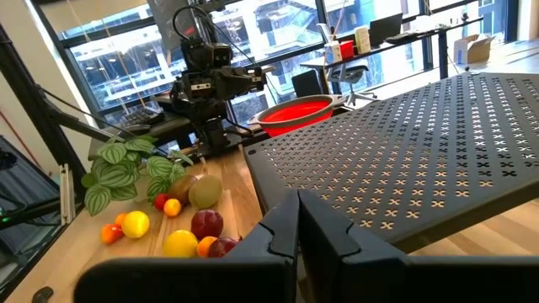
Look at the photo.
### how far is the lemon at (x=180, y=244) off the gripper centerline, left or right (cm)?
14.2 left

### how far is the red fruit at (x=206, y=222) off the gripper centerline, left or right (cm)?
11.4 left

### What is the projected distance from the fingertips to the red fruit at (x=206, y=222) along the approach direction (cm)? Digits only.
24.9

### Find the distance between the lemon at (x=180, y=244) and the camera. Give it in cm. Digits only.
37.5

